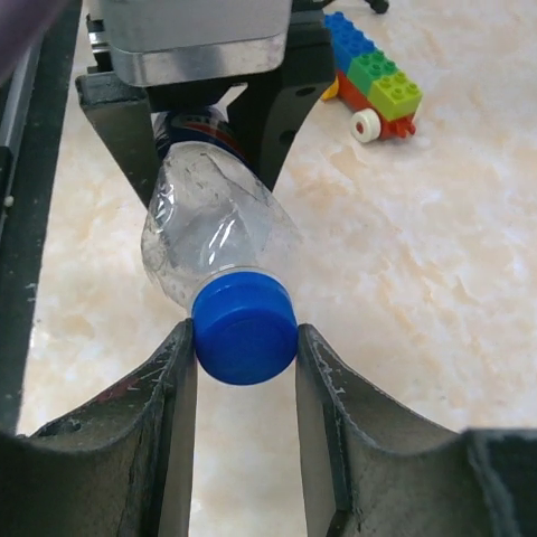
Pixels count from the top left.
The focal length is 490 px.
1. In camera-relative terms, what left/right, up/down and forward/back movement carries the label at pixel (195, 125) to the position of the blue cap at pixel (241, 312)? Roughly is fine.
Right: 2 centimetres, then down: 7 centimetres, then back: 6 centimetres.
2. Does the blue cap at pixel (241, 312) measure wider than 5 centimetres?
No.
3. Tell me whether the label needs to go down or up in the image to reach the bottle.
Down.
